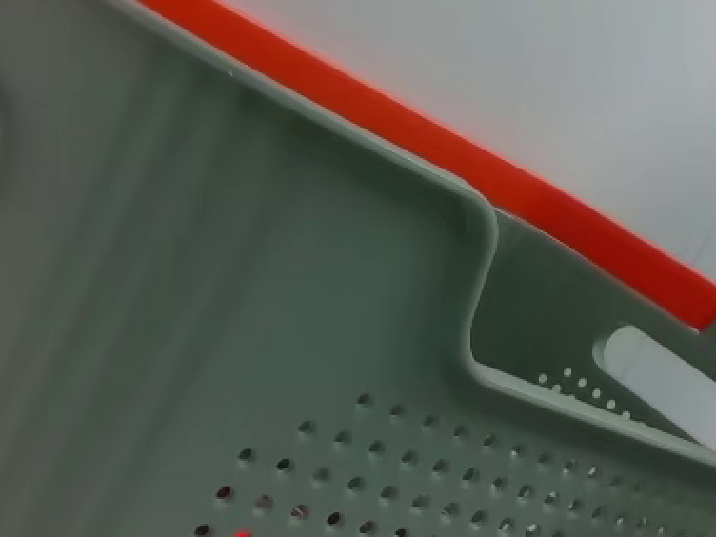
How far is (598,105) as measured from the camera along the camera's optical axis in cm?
60.9

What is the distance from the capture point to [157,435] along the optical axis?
0.240 metres

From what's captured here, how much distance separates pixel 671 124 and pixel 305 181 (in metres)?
0.461

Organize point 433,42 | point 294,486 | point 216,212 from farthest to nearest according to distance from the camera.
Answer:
point 433,42, point 294,486, point 216,212

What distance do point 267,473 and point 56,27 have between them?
10.6cm

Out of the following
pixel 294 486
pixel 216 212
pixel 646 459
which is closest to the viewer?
pixel 216 212

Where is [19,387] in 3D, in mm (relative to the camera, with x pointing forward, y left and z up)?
(245, 70, -25)

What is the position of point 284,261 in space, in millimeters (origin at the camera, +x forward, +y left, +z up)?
(233, 15, 1)

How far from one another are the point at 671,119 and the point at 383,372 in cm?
43.3

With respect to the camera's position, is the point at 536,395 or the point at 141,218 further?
the point at 536,395

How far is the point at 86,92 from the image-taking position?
9.41 inches

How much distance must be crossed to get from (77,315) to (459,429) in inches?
3.72

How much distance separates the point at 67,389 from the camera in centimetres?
23.9

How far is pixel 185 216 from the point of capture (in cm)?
22.8

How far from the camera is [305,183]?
0.745 feet

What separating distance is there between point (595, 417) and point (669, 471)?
49 mm

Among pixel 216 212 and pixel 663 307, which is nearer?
pixel 216 212

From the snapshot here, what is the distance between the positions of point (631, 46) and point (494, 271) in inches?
5.46

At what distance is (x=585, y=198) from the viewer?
2.083ft

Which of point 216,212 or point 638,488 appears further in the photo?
point 638,488

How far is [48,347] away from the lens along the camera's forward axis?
0.241 m

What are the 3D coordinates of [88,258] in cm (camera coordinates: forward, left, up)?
(23.6, 5.4, 0.2)

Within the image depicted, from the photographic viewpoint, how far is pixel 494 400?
0.273m
